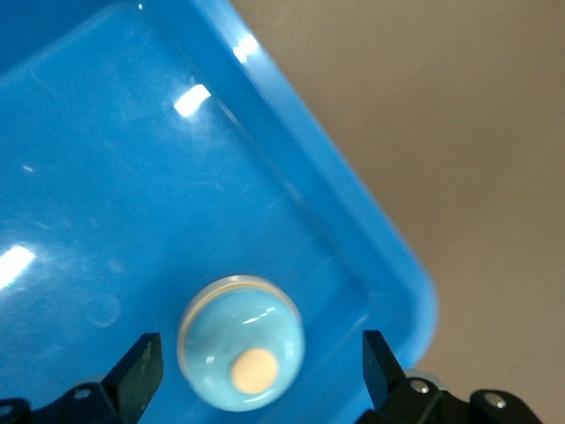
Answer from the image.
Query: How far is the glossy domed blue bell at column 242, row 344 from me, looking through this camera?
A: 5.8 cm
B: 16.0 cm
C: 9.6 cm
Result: B
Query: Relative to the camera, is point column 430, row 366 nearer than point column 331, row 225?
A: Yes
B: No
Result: B
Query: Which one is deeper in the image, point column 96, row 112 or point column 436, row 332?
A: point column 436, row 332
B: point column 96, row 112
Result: A
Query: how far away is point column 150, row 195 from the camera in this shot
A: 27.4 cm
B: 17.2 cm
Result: B
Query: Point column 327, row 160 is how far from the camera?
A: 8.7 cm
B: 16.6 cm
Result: B
